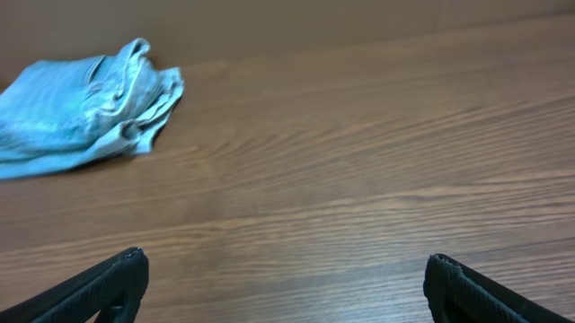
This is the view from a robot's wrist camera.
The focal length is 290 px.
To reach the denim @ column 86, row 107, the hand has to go left.
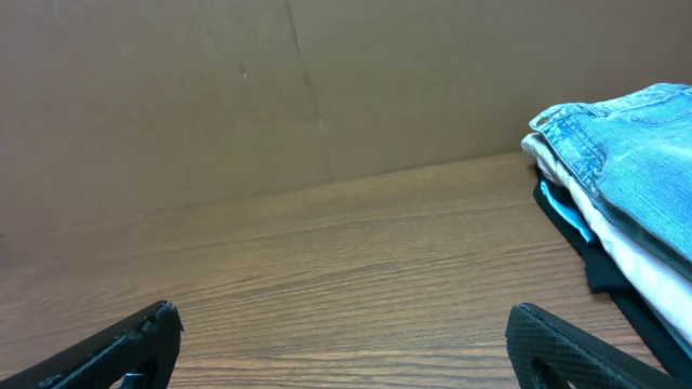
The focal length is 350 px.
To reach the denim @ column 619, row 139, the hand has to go right.
